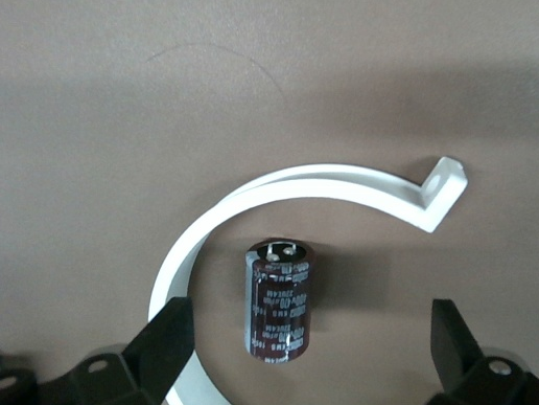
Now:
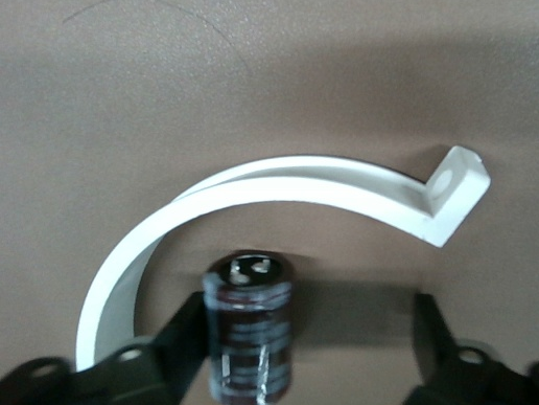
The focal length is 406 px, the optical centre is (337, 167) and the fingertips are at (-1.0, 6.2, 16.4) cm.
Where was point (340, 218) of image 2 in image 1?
[353, 210]
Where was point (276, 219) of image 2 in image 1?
[304, 213]
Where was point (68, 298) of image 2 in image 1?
[136, 278]
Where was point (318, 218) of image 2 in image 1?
[336, 211]
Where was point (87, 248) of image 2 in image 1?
[154, 236]
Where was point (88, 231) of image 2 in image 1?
[154, 224]
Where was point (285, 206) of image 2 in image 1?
[311, 202]
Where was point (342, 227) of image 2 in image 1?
[354, 219]
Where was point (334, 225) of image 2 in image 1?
[348, 217]
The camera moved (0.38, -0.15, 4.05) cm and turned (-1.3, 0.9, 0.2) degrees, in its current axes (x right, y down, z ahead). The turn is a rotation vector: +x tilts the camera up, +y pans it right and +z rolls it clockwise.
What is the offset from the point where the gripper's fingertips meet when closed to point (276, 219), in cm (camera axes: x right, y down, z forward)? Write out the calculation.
Match in image 1: (304, 213)
Lens distortion: small
Corrected for the turn = (304, 213) rotated by (1.3, -0.9, -0.2) degrees = (298, 204)
Disparity in x = 298 - 276 = 22 px
Pixels from centre = 298 - 337 = -39 px
Depth = (focal length · move right - pixels from centre · move ahead) / disparity = (406 · 0.38 - (-39) · 4.05) / 22 = (154.28 - (-157.95)) / 22 = 312.23 / 22 = 14.2 cm
Right of the camera = (x - centre x) · depth / focal length = (276 - 337) · 14.2 / 406 = -2.1 cm
Down from the camera = (y - centre y) · depth / focal length = (219 - 167) · 14.2 / 406 = 1.8 cm
Offset = (right, down, depth) - fingertips = (-2.1, 1.8, 14.2) - (-1.0, 6.2, 16.4) = (-1.1, -4.4, -2.2) cm
Would the fingertips close on that exact spot? no
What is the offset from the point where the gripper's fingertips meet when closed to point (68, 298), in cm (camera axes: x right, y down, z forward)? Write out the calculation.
Match in image 1: (136, 278)
Lens distortion: small
Corrected for the turn = (136, 278) rotated by (1.3, -0.9, -0.2) degrees = (130, 270)
Disparity in x = 130 - 68 = 62 px
Pixels from centre = 130 - 337 = -207 px
Depth = (focal length · move right - pixels from centre · move ahead) / disparity = (406 · 0.38 - (-207) · 4.05) / 62 = (154.28 - (-838.35)) / 62 = 992.63 / 62 = 16.0 cm
Right of the camera = (x - centre x) · depth / focal length = (68 - 337) · 16.0 / 406 = -10.6 cm
Down from the camera = (y - centre y) · depth / focal length = (298 - 167) · 16.0 / 406 = 5.2 cm
Offset = (right, down, depth) - fingertips = (-10.6, 5.2, 16.0) - (-1.0, 6.2, 16.4) = (-9.6, -1.0, -0.4) cm
Would the fingertips close on that exact spot? no
